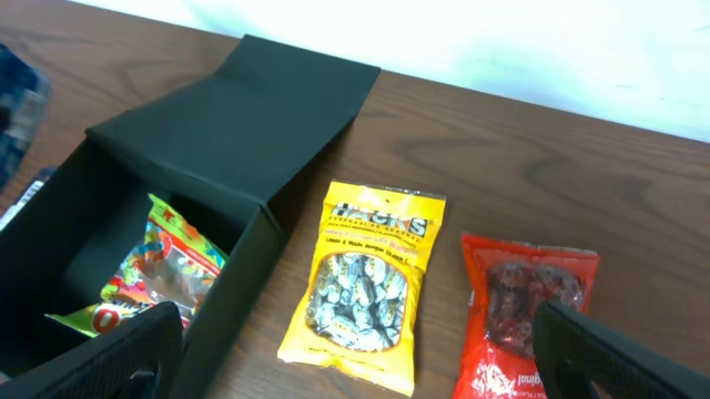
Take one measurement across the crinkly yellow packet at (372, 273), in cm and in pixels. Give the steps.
Physical size ≈ 16.8 cm
Edges: (345, 373), (396, 188)
Size in pixels = sqrt((396 - 345)^2 + (373 - 188)^2) = 192 px
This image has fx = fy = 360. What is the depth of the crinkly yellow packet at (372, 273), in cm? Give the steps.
Depth = focal length * physical size / size in pixels = 360 * 16.8 / 192 = 31.5 cm
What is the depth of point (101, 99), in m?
0.463
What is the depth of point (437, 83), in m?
0.429
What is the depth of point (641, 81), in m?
0.376
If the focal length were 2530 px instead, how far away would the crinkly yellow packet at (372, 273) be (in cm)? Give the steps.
Depth = focal length * physical size / size in pixels = 2530 * 16.8 / 192 = 221.4 cm
